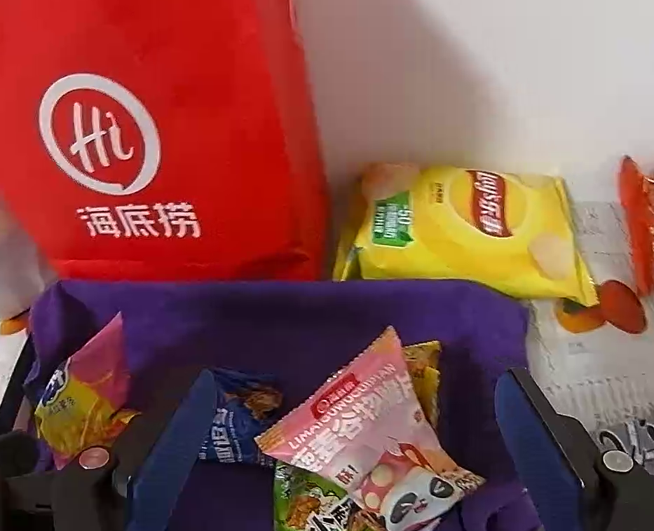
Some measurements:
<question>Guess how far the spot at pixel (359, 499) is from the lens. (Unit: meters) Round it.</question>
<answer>0.16</answer>
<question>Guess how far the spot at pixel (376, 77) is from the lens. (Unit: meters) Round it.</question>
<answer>0.29</answer>
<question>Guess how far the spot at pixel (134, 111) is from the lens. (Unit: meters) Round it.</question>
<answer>0.20</answer>
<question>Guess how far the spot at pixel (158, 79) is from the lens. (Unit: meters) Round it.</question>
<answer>0.18</answer>
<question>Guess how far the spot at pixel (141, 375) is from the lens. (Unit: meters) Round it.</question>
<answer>0.28</answer>
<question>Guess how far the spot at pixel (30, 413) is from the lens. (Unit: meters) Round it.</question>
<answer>0.26</answer>
